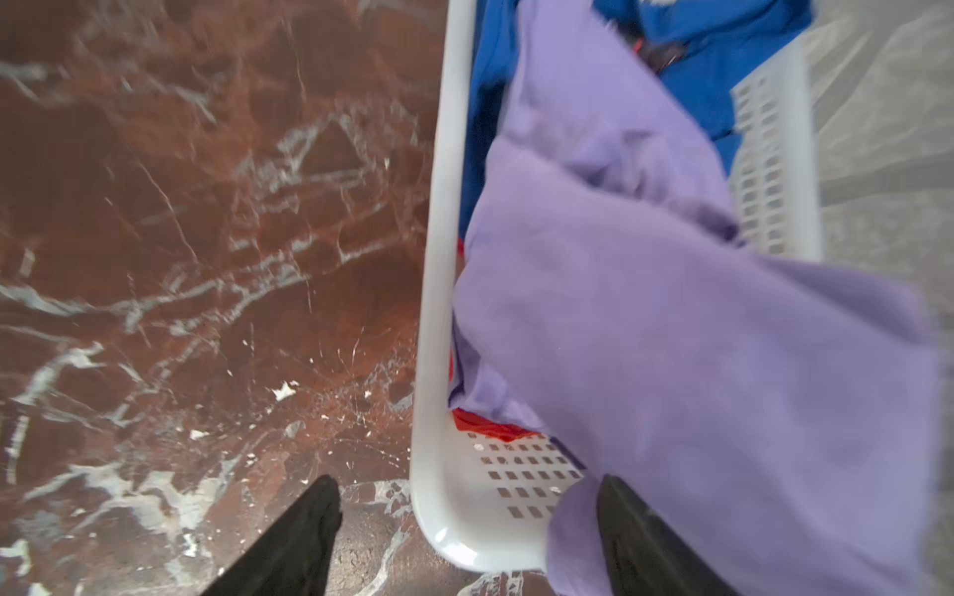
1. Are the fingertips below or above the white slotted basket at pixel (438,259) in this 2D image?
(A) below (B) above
(A)
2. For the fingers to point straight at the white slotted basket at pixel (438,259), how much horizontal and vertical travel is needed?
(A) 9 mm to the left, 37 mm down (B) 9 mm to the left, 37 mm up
(B)
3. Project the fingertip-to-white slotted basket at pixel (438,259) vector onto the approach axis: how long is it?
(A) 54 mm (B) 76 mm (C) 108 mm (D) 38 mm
(B)
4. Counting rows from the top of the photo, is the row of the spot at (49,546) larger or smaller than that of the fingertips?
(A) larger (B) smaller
(A)
